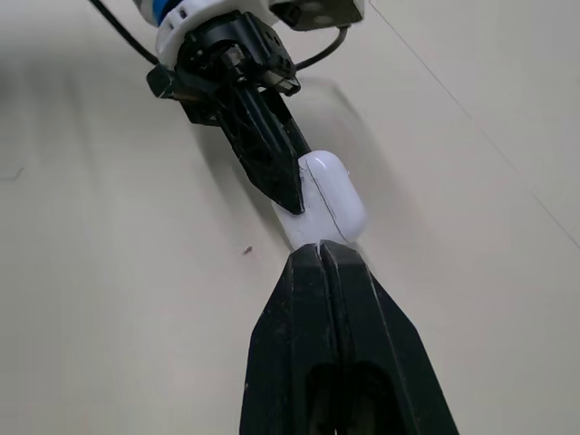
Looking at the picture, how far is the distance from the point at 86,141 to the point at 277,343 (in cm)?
23.6

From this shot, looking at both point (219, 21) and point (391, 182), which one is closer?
point (219, 21)

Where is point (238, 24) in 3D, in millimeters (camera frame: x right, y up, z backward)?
(-25, 92, -168)

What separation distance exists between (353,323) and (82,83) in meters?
0.288

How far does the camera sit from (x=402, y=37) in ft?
1.198

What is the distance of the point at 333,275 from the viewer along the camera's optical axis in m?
0.075

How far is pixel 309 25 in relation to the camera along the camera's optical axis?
0.190 meters

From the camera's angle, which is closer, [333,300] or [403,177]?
[333,300]

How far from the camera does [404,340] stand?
64 millimetres

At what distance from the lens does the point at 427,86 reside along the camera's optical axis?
0.332 meters

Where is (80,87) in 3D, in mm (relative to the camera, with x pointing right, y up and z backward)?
(-157, 97, -262)

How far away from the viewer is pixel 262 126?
6.66 inches

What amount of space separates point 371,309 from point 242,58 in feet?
0.469

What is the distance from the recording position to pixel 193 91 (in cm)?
17.6

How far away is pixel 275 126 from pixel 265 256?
81 mm

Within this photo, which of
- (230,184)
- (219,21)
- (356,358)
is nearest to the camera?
(356,358)

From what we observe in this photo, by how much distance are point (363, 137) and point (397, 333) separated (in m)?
0.237

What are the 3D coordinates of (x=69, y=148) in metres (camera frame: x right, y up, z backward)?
(-0.148, 0.047, -0.235)

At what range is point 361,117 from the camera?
293 millimetres

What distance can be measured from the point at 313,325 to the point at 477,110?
33.4 centimetres

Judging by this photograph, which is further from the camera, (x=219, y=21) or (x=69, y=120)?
(x=69, y=120)

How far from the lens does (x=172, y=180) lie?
9.19 inches

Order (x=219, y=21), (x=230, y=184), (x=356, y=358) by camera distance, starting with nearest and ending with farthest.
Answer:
(x=356, y=358) → (x=219, y=21) → (x=230, y=184)
